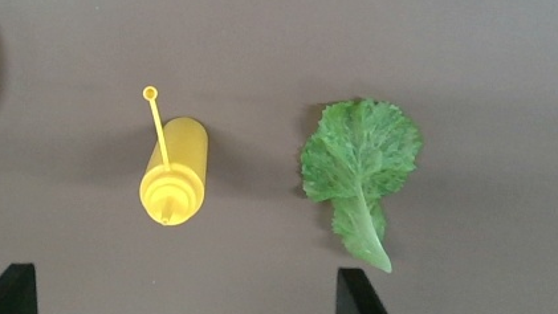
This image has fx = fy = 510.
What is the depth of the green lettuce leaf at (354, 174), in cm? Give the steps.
Physical size ≈ 13.9 cm
Edges: (339, 235), (373, 100)
Size in the image = √((373 − 339)² + (235 − 100)²) = 139 px
Depth = focal length × physical size / size in the image = 510 × 13.9 / 139 = 51.0 cm
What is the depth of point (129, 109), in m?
0.508
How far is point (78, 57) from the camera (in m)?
0.496
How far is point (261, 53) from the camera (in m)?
0.498
